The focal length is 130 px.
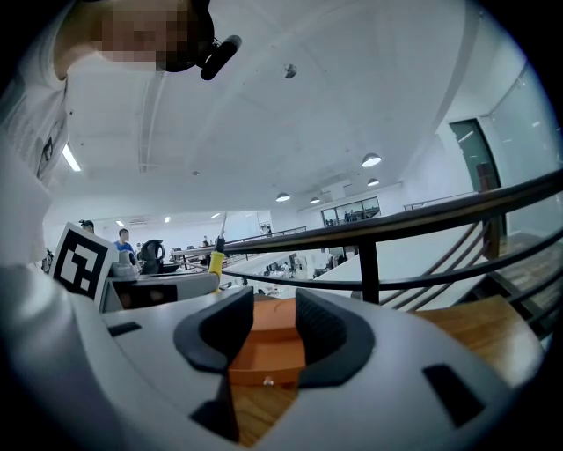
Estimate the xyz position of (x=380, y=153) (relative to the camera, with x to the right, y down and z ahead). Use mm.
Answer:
(3151, -2183, 3248)

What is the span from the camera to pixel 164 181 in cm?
294.9

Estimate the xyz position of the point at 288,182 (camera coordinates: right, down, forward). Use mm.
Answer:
(338, -1470, 4586)

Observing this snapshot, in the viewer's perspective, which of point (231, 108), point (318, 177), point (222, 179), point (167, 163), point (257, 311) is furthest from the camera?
point (318, 177)

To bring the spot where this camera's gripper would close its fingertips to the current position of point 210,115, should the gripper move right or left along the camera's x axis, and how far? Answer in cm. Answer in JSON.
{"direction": "left", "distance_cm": 123.2}

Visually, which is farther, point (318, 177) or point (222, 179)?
point (318, 177)

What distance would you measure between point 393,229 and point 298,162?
3.846 metres

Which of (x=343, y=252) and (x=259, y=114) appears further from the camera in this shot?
(x=343, y=252)

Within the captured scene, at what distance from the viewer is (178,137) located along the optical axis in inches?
80.56

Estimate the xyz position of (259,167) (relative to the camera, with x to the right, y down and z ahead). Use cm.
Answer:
(-55.4, -161.3, 361.7)

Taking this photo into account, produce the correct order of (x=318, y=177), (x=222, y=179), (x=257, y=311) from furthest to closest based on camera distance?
(x=318, y=177) → (x=222, y=179) → (x=257, y=311)

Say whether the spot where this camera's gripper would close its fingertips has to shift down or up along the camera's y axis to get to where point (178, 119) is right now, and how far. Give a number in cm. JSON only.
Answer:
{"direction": "up", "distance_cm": 195.1}

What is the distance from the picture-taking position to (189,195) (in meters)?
3.708

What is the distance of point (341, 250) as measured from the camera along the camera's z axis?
5.328 meters

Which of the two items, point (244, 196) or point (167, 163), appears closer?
point (167, 163)

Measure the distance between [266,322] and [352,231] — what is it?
1.198 ft

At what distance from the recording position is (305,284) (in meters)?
0.568

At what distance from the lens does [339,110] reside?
2.118 meters

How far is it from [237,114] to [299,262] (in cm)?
554.8

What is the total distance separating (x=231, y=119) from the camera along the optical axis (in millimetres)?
2090

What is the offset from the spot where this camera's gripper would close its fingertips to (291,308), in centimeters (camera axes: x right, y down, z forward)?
(4.6, 20.1, 25.5)

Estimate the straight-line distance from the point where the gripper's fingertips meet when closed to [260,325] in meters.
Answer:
0.300

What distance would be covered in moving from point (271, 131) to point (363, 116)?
6.957ft

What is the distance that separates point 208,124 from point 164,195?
2.749 meters

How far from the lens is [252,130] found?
2.459 meters

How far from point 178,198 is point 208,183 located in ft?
4.001

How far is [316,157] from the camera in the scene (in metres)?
3.530
